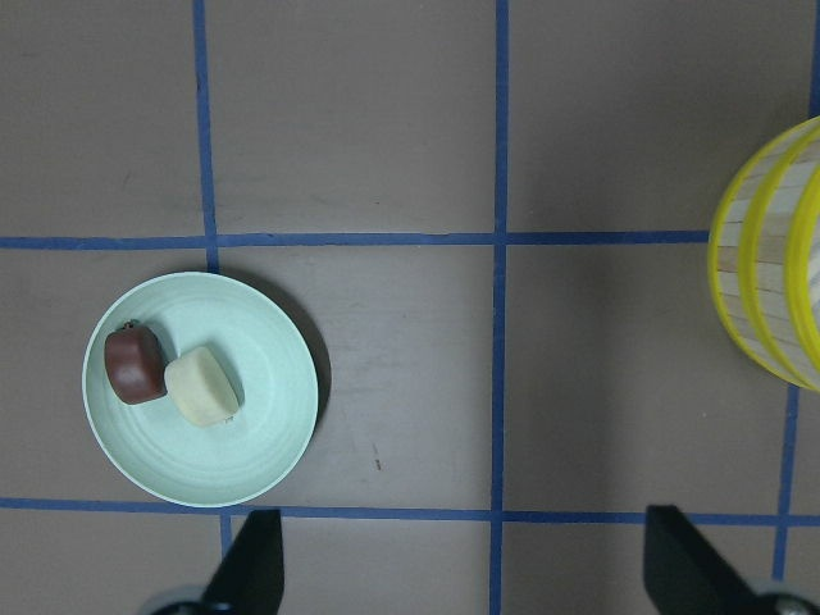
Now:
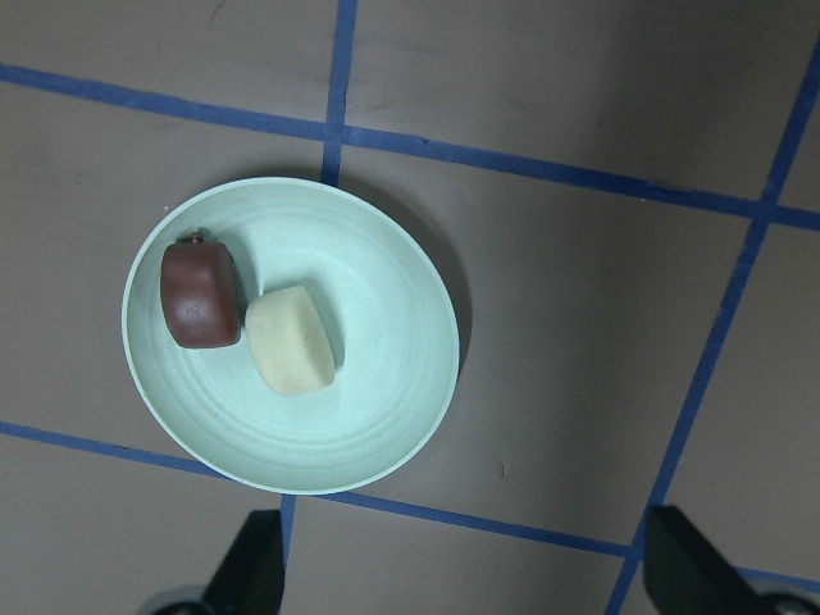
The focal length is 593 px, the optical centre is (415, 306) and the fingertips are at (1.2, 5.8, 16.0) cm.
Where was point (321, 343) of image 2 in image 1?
[220, 382]
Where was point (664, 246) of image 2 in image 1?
[443, 274]
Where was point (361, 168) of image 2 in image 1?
[233, 261]
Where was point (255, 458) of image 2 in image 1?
[192, 485]
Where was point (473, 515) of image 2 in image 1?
[363, 506]
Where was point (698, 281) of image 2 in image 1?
[473, 293]
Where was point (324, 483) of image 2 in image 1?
[243, 493]
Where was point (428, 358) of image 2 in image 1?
[303, 384]
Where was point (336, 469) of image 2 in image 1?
[251, 481]
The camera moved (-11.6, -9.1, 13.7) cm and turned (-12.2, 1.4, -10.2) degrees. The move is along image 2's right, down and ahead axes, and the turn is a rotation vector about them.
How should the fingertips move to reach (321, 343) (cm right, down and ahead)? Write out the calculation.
In image 1: (220, 382)
Lens distortion: small
Corrected for the turn = (220, 382) rotated by (12.2, -1.4, 10.2) degrees = (204, 219)
Shift in y = 219 - 343 = -124 px
Pixels from centre = 219 - 306 = -87 px
Depth = (focal length * move down - pixels from centre * move ahead) / shift = (593 * (-9.1) - (-87) * 13.7) / (-124) = (-5396.3 - (-1191.9)) / (-124) = -4204.4 / (-124) = 33.9 cm
Right of the camera = (x - centre x) * depth / focal length = (321 - 415) * 33.9 / 593 = -5.4 cm
Down from the camera = (y - centre y) * depth / focal length = (343 - 306) * 33.9 / 593 = 2.1 cm
Offset = (right, down, depth) - fingertips = (-5.4, 2.1, 33.9) - (1.2, 5.8, 16.0) = (-6.6, -3.7, 17.9) cm
Between the fingers? no
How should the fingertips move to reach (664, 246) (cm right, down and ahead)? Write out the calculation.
In image 1: (443, 274)
Lens distortion: small
Corrected for the turn = (443, 274) rotated by (12.2, -1.4, 10.2) degrees = (446, 149)
Shift in x = 446 - 664 = -218 px
Pixels from centre = 446 - 415 = 31 px
Depth = (focal length * move right - pixels from centre * move ahead) / shift = (593 * (-11.6) - 31 * 13.7) / (-218) = (-6878.8 - 424.7) / (-218) = -7303.5 / (-218) = 33.5 cm
Right of the camera = (x - centre x) * depth / focal length = (664 - 415) * 33.5 / 593 = 14.1 cm
Down from the camera = (y - centre y) * depth / focal length = (246 - 306) * 33.5 / 593 = -3.4 cm
Offset = (right, down, depth) - fingertips = (14.1, -3.4, 33.5) - (1.2, 5.8, 16.0) = (12.9, -9.2, 17.5) cm
Between the fingers? no
